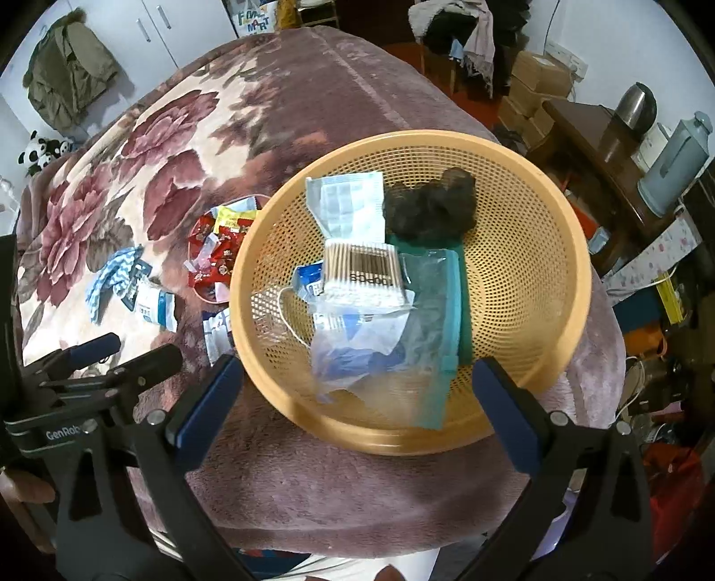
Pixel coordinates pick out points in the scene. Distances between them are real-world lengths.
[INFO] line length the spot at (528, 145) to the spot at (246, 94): 121.6 cm
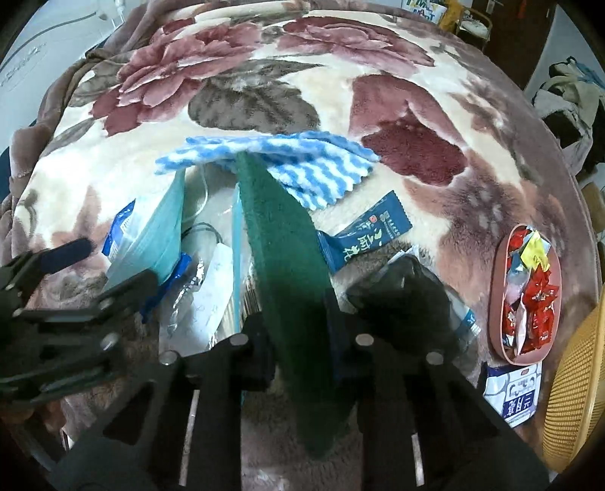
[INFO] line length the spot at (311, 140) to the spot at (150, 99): 45.7 cm
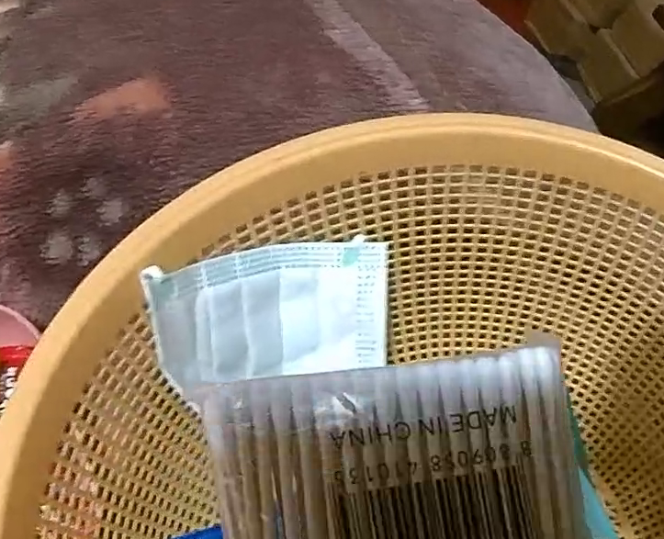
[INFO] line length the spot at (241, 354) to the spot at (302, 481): 9.7 cm
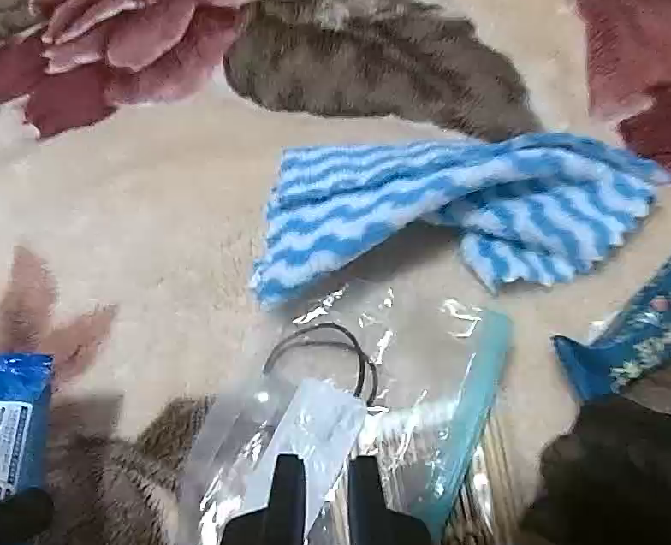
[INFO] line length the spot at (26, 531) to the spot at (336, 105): 29.3 cm
